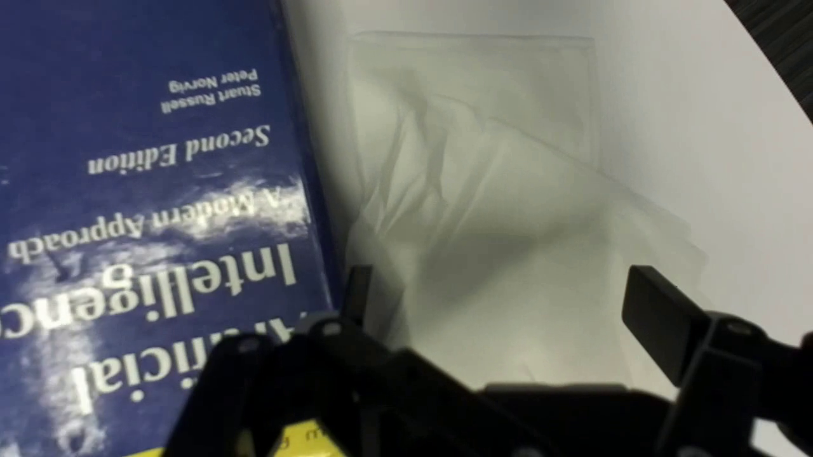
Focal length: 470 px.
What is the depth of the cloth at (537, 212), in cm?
24.2
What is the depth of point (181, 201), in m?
0.167
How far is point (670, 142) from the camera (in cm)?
24.2
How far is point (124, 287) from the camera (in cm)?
16.4
